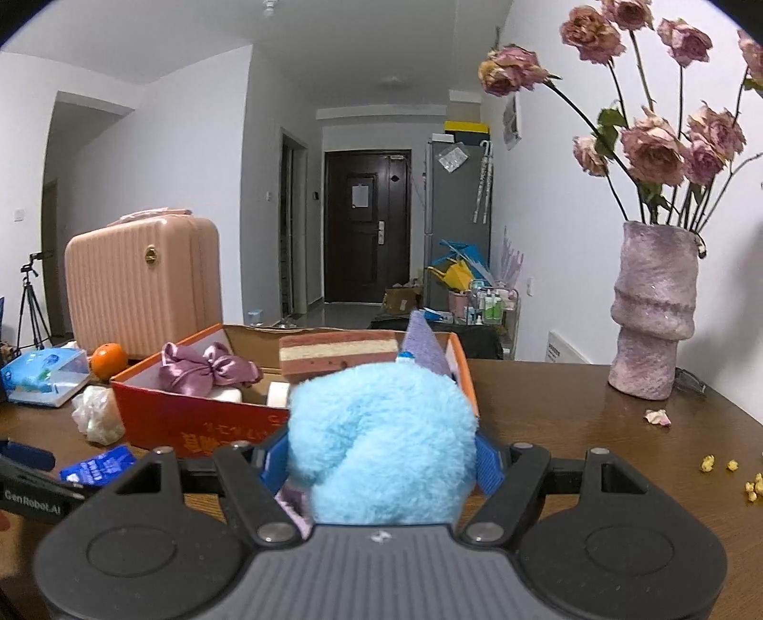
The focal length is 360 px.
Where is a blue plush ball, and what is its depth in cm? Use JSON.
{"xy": [382, 444], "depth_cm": 11.2}
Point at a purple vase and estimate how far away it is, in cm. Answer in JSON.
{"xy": [656, 310], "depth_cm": 35.6}
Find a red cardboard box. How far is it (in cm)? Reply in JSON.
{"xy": [191, 420], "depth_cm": 25.6}
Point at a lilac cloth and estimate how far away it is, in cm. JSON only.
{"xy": [425, 346], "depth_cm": 30.8}
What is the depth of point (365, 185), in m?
4.406
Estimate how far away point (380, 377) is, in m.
0.133
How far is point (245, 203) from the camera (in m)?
2.579
